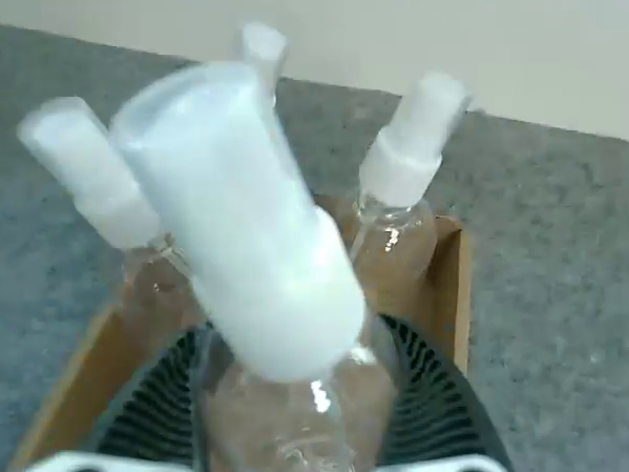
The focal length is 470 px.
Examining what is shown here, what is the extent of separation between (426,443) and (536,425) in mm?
163

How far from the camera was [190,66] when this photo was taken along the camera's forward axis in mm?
379

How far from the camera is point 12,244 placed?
276 millimetres

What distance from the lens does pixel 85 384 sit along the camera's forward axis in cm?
19.4

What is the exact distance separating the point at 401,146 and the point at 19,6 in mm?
408

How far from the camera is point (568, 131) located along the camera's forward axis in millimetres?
337

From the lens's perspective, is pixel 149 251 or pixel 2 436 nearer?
pixel 149 251

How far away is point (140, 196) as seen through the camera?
0.137m

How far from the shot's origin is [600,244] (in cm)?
27.7

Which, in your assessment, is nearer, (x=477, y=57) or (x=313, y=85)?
(x=477, y=57)

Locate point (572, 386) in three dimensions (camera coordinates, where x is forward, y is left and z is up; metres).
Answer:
(0.226, -0.124, -0.072)

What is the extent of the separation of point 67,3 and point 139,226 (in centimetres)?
33.6

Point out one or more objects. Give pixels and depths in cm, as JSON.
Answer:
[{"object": "bottle", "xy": [288, 425], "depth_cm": 8.3}]

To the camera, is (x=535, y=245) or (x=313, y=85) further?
(x=313, y=85)

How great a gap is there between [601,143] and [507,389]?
0.204m

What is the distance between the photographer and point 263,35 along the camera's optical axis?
0.499 ft

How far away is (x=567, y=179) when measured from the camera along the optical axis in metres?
0.309

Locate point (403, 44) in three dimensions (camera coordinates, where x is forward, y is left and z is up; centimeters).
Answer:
(32.6, -6.2, 13.2)
